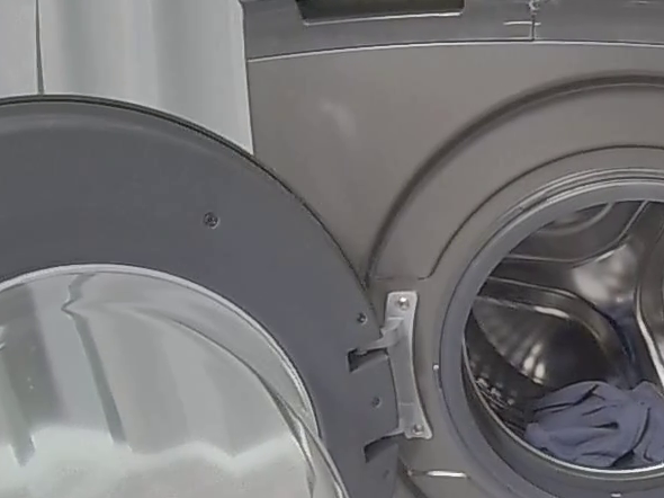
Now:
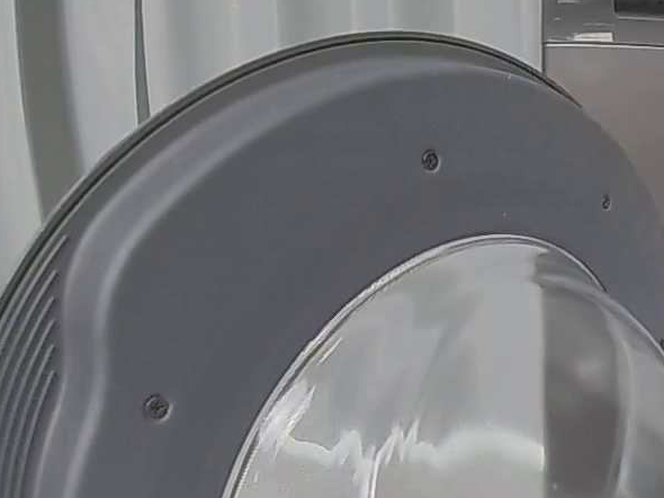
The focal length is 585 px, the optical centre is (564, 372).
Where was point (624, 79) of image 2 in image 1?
[313, 87]
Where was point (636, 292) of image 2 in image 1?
[287, 305]
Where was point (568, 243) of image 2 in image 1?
[166, 265]
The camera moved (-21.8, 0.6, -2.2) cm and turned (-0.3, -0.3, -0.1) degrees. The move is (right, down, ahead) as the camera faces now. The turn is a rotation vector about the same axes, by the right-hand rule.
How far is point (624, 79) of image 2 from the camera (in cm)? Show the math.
Match in image 1: (313, 87)
Lens distortion: too large to triangulate
Depth ≈ 40.0 cm
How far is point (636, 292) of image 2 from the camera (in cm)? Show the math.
Match in image 1: (287, 305)
Lens distortion: too large to triangulate
Depth ≈ 37.3 cm
